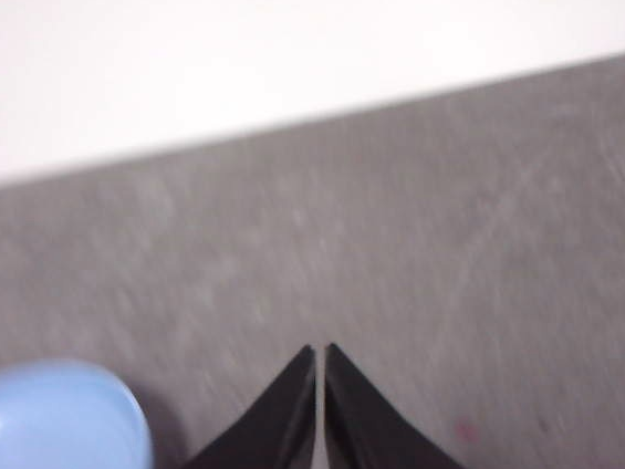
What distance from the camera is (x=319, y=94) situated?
66.8 cm

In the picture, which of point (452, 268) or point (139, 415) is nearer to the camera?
point (139, 415)

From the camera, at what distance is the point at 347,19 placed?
0.617 m

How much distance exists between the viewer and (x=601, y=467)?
0.219 metres

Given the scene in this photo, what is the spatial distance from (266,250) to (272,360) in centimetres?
13.2

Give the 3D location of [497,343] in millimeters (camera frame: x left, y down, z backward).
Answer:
(-108, 64, -291)

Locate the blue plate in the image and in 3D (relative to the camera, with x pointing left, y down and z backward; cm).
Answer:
(49,430), at (15.9, 11.8, -30.2)

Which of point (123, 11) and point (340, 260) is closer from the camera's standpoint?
point (340, 260)

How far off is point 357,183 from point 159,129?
344mm

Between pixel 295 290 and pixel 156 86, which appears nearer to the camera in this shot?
pixel 295 290

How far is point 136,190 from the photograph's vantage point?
61.0 centimetres

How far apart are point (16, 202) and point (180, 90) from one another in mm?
259

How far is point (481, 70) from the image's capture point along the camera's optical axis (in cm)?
63.9

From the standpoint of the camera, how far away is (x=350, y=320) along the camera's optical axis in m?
0.335

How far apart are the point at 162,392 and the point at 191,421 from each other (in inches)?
1.43

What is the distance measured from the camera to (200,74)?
2.171 feet

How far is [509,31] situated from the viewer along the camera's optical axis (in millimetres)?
609

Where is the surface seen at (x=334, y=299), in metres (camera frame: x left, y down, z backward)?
(-0.016, 0.047, -0.357)
